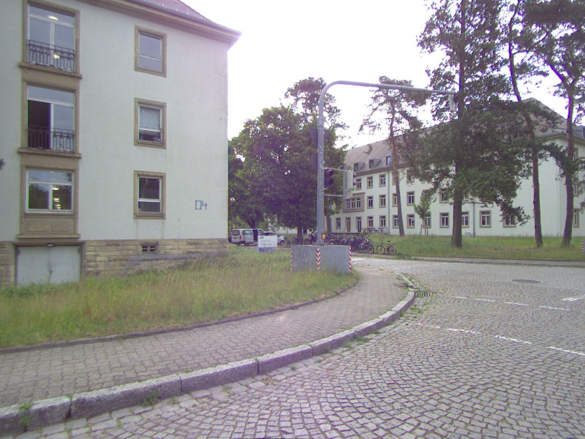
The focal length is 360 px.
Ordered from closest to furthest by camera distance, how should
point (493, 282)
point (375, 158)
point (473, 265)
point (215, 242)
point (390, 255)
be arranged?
1. point (493, 282)
2. point (473, 265)
3. point (215, 242)
4. point (390, 255)
5. point (375, 158)

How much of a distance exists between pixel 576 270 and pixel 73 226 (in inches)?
798

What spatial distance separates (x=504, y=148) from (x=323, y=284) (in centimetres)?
1781

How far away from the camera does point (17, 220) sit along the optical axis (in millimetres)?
14660

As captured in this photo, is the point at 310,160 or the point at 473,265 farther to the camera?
the point at 473,265

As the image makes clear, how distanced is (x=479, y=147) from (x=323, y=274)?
800 inches

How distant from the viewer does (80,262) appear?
632 inches

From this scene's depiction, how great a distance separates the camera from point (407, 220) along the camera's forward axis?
5958 cm

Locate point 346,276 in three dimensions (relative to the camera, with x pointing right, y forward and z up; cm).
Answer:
(157, 1060, -159)

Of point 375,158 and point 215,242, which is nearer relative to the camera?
point 215,242

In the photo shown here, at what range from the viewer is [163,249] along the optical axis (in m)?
17.9

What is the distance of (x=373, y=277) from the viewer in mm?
11365

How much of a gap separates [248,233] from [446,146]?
949 inches

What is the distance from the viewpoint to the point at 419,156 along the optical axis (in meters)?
26.2

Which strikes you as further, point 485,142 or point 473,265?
point 485,142

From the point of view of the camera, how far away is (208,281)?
8.06 metres

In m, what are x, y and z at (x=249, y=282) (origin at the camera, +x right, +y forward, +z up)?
(-1.04, 8.50, -1.44)

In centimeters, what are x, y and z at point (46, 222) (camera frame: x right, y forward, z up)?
(-1069, 1519, -11)

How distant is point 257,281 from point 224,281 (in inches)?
39.4

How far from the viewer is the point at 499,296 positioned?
28.0ft

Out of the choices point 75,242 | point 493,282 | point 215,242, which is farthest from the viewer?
point 215,242

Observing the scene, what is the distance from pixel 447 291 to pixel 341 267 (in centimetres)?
317

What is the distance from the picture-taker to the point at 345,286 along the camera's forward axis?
9.42 metres
